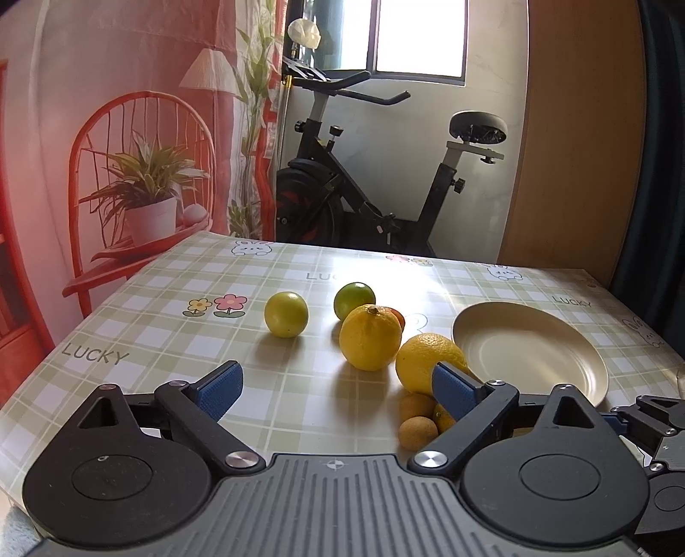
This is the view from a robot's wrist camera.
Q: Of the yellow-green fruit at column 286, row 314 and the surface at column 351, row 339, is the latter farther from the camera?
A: No
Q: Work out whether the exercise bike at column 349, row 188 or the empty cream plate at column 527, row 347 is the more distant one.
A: The exercise bike
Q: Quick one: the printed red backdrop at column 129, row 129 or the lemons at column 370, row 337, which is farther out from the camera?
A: The printed red backdrop
